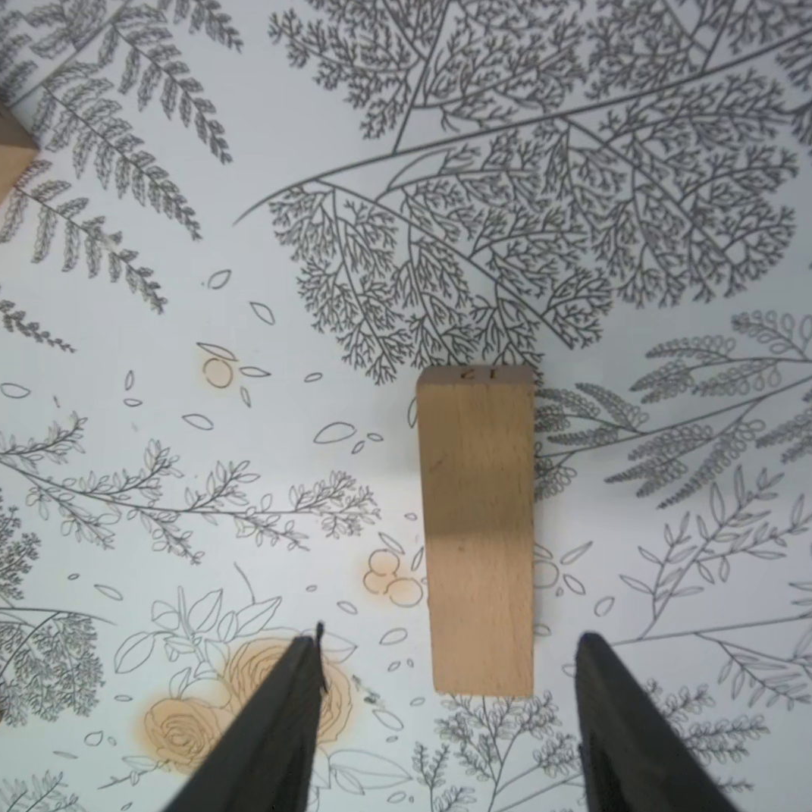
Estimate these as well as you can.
[INFO] the marked tan block at (475, 404) sideways distance from gripper: 0.007 m right.
[INFO] remaining stroke from the gripper tips to the marked tan block at (475, 404): 0.031 m.
[INFO] hand-cam up/down offset from the gripper's centerline to the marked tan block at (475, 404): 0.034 m up.
